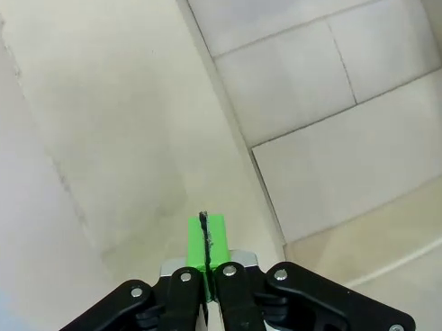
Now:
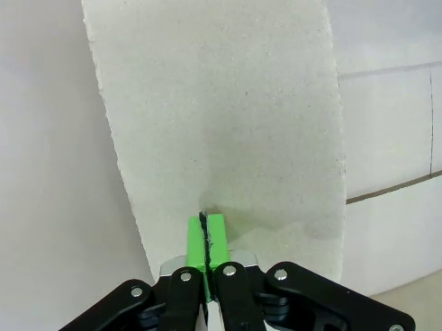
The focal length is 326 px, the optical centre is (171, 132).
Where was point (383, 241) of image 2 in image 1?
[330, 165]
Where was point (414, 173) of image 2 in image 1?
[337, 103]
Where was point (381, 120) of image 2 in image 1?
[291, 67]
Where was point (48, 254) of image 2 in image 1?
[78, 219]
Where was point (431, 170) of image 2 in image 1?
[354, 99]
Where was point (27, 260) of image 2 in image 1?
[63, 229]
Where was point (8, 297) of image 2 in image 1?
[52, 269]
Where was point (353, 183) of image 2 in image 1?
[283, 119]
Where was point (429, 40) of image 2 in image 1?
out of view
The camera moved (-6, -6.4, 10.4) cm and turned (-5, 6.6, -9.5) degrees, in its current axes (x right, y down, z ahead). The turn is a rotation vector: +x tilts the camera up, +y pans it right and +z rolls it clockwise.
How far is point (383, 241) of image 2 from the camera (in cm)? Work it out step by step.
Same point in image 1: (330, 165)
Lens distortion: too large to triangulate
Estimated depth ≈ 23.0 cm
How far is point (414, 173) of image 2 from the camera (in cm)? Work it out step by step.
Same point in image 1: (337, 103)
Lens distortion: too large to triangulate
Estimated depth ≈ 21.2 cm
